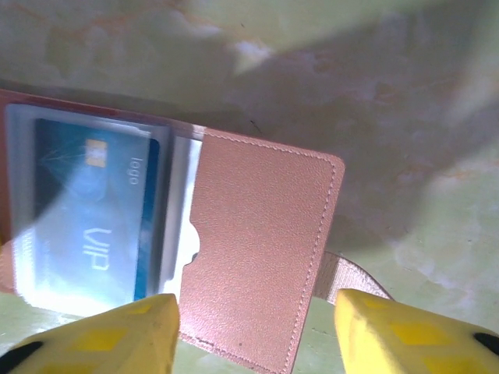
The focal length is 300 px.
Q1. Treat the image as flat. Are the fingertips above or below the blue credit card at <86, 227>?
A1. below

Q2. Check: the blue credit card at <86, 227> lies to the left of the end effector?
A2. yes

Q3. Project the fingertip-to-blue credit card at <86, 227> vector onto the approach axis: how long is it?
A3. roughly 46 mm

